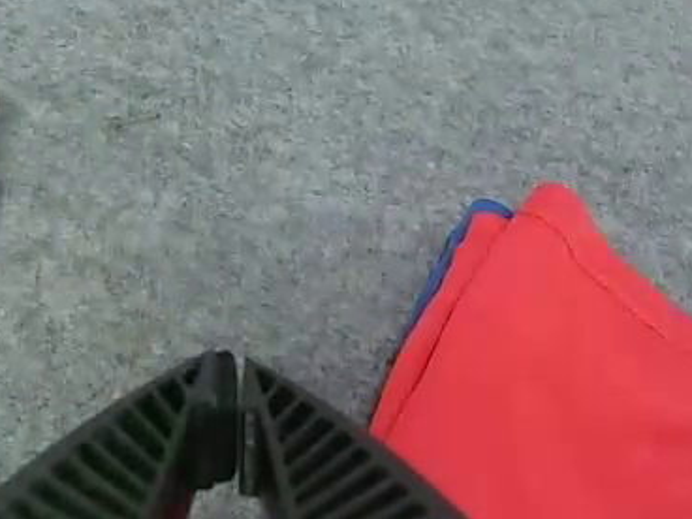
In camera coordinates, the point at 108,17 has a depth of 15 in.
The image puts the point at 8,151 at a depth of 13 in.
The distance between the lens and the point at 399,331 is 14 in.
